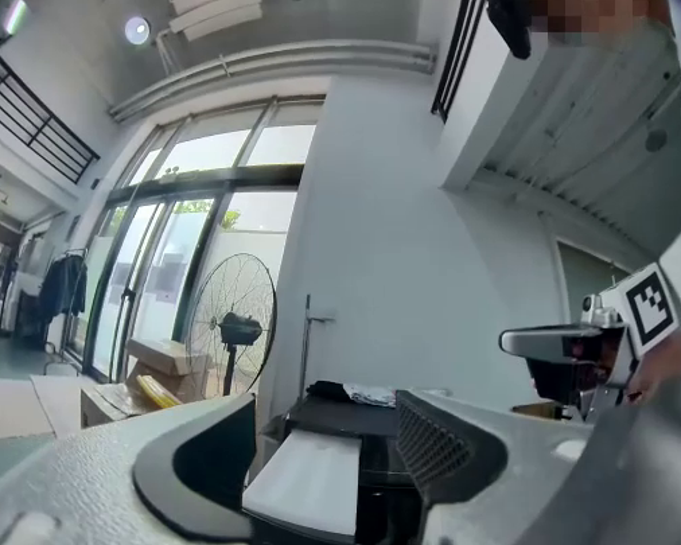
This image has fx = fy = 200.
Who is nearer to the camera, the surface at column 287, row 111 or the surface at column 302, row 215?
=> The surface at column 302, row 215.
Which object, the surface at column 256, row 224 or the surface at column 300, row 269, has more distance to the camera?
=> The surface at column 256, row 224.
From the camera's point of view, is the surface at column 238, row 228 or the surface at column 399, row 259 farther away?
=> The surface at column 238, row 228.
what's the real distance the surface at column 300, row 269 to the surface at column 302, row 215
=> 0.45 m.
